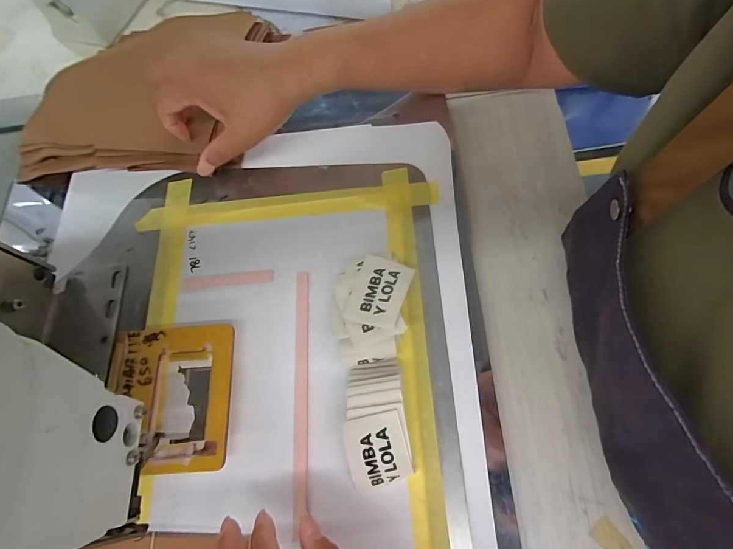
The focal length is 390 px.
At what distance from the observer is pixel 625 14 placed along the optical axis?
26.0 centimetres

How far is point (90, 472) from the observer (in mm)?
192

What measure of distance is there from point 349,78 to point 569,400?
313mm

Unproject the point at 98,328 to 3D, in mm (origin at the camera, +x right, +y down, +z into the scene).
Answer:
(-208, 42, 312)

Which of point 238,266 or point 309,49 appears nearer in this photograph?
point 309,49

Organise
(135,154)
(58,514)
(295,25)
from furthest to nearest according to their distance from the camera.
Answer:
(295,25), (135,154), (58,514)

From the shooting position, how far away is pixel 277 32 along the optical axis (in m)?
0.487

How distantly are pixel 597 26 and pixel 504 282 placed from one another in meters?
0.195

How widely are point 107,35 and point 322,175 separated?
0.385 meters

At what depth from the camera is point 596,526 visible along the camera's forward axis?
260 millimetres

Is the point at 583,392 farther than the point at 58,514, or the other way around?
the point at 583,392

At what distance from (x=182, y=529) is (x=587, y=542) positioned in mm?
282

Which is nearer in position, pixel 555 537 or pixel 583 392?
pixel 555 537

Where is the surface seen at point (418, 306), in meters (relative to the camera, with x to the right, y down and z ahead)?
(0.043, 0.026, 0.316)

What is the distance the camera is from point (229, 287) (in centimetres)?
34.6

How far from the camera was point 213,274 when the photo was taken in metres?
0.355

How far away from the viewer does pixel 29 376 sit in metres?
0.163

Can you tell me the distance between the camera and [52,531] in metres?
0.168

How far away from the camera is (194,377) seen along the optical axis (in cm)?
32.0

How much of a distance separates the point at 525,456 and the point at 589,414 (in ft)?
0.191

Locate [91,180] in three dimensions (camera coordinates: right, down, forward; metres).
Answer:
(-0.280, -0.095, 0.416)

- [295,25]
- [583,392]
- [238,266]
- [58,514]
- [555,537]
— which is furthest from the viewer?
[295,25]

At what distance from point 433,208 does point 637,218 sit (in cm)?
16.7
